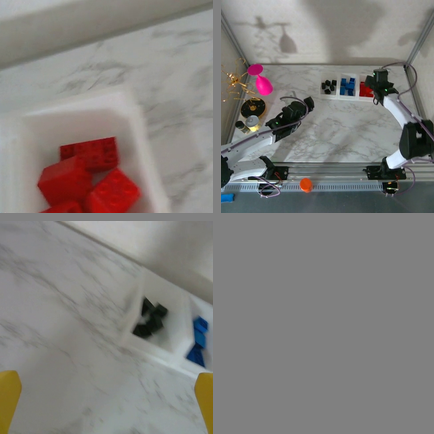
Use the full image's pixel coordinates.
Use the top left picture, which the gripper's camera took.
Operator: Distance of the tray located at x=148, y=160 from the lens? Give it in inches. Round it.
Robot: 8 inches.
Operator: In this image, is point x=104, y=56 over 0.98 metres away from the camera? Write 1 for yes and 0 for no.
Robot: 0
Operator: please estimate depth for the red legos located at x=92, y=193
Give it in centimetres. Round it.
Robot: 23 centimetres.
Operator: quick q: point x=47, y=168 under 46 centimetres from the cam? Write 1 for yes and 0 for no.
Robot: 1
